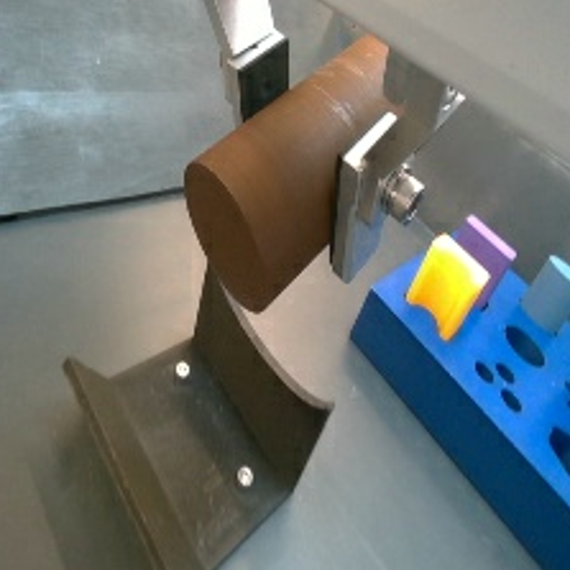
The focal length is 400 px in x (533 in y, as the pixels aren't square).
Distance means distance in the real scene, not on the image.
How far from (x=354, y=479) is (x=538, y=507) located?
0.142 m

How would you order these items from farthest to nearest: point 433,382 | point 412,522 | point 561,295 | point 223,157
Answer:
point 561,295 > point 433,382 > point 412,522 > point 223,157

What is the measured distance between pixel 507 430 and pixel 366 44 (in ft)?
0.867

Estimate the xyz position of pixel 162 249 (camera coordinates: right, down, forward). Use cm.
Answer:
(-11.7, -2.6, 38.0)

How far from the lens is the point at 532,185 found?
1.712 feet

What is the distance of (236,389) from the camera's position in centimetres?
29.1

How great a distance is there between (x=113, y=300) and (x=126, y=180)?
0.385 feet

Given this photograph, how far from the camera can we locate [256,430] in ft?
0.928

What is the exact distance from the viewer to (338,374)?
0.360 meters

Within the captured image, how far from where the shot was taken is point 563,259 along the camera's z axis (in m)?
0.505

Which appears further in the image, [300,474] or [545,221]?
[545,221]

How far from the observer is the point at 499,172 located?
0.544 metres

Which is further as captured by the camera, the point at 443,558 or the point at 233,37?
the point at 443,558

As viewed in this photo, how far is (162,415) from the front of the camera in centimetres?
27.1

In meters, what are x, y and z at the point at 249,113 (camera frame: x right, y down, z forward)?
(-0.013, -0.047, 0.145)

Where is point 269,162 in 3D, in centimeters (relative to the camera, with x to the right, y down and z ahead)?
(-0.4, -2.7, 11.7)

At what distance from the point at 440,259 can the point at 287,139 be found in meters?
0.267

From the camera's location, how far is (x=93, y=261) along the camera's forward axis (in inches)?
13.43

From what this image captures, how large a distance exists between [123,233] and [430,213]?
0.436 metres

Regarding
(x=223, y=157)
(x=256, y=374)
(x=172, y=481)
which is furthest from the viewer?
(x=256, y=374)

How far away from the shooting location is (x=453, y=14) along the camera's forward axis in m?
0.067

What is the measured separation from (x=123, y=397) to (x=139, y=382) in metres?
0.014

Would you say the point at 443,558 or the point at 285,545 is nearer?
the point at 285,545
